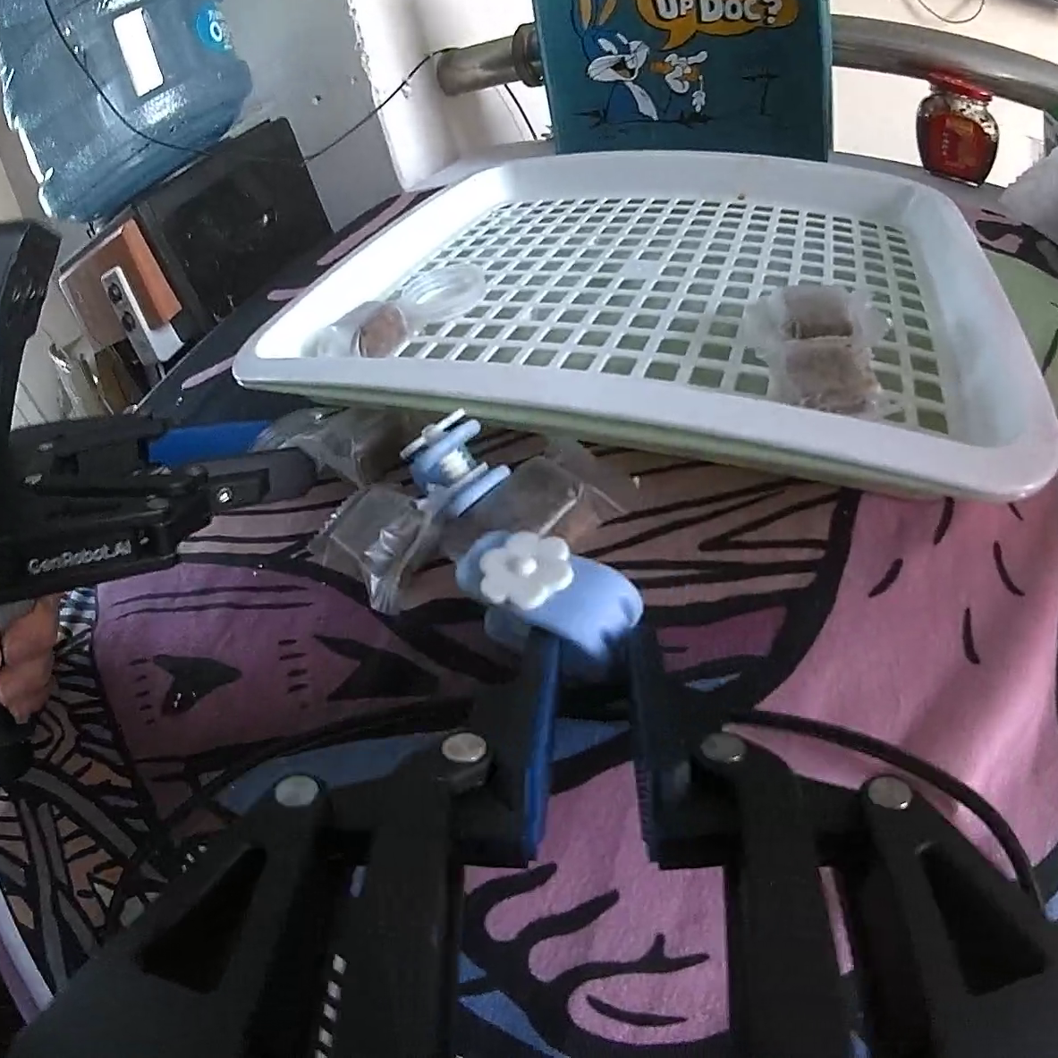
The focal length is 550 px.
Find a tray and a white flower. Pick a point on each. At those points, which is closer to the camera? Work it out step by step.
Tray: at (622, 268), depth ≈ 24.3 cm
White flower: at (522, 571), depth ≈ 11.7 cm
Compare the depths: 11.7 < 24.3
Closer: white flower
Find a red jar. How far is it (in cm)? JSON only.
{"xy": [955, 123], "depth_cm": 31.3}
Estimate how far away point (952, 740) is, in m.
0.100
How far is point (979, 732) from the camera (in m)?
0.099
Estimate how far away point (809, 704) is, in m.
0.116
